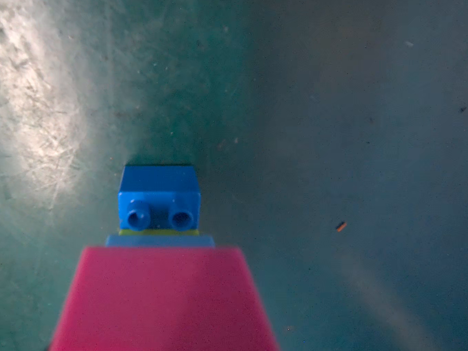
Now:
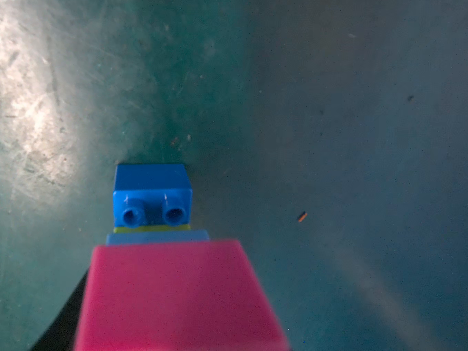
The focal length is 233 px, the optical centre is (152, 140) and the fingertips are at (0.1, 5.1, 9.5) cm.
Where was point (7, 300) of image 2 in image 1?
[37, 297]
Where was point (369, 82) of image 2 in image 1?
[423, 92]
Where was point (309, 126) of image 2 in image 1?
[356, 133]
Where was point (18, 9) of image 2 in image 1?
[82, 6]
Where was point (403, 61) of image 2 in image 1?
[459, 72]
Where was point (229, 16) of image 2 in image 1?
[286, 19]
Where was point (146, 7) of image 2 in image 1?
[207, 8]
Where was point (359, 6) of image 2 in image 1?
[418, 14]
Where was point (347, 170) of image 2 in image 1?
[391, 180]
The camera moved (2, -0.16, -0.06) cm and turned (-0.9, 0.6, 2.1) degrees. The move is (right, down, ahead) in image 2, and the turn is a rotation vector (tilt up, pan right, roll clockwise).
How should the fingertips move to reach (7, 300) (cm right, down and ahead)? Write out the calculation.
Same point in image 1: (37, 297)
Lens distortion: small
With the camera's turn undone = (37, 297) rotated by (0.9, -0.6, -2.1) degrees = (41, 297)
Parallax in x = 41 − 7 = 34 px
Pixels from centre = 41 − 152 = -111 px
Depth = (focal length × move right − pixels from centre × move ahead) / parallax = (233 × 2 − (-111) × (-0.06)) / 34 = (466 − 6.66) / 34 = 459.34 / 34 = 13.5 cm
Right of the camera ≈ -8.5 cm
Down from the camera ≈ 8.7 cm
Offset = (right, down, depth) − fingertips = (-8.5, 8.7, 13.5) − (0.1, 5.1, 9.5) = (-8.6, 3.6, 4.0) cm
Between the fingers? no
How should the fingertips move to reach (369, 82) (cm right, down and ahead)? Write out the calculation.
Same point in image 1: (423, 92)
Lens distortion: small
With the camera's turn undone = (423, 92) rotated by (0.9, -0.6, -2.1) degrees = (416, 79)
Parallax in x = 416 − 369 = 47 px
Pixels from centre = 416 − 152 = 264 px
Depth = (focal length × move right − pixels from centre × move ahead) / parallax = (233 × 2 − 264 × (-0.06)) / 47 = (466 − (-15.84)) / 47 = 481.84 / 47 = 10.3 cm
Right of the camera ≈ 9.7 cm
Down from the camera ≈ -2.4 cm
Offset = (right, down, depth) − fingertips = (9.7, -2.4, 10.3) − (0.1, 5.1, 9.5) = (9.6, -7.5, 0.8) cm
Between the fingers? no
